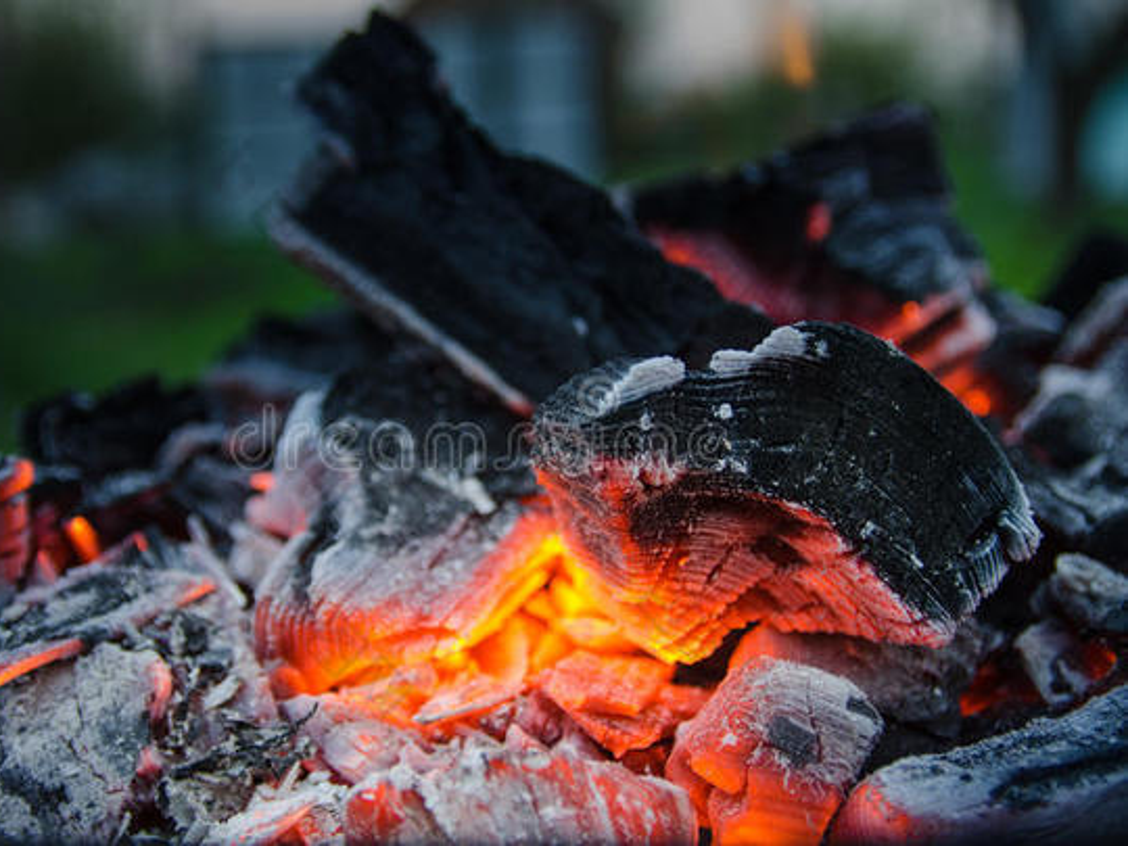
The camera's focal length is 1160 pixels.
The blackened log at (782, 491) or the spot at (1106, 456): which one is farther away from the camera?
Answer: The spot at (1106, 456).
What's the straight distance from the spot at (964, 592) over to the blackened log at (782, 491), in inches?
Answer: ~1.7 inches.
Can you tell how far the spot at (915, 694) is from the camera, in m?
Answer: ~0.259 meters.
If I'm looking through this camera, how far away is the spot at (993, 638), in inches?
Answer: ~10.8 inches.
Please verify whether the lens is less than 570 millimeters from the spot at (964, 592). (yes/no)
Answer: Yes.
